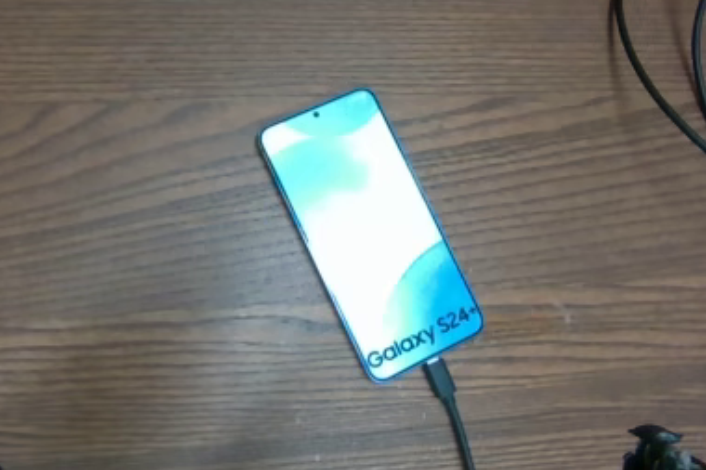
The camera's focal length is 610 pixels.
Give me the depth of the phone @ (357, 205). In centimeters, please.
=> 34.3 centimeters
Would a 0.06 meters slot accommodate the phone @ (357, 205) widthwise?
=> nope
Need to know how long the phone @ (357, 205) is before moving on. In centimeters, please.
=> 15.6 centimeters
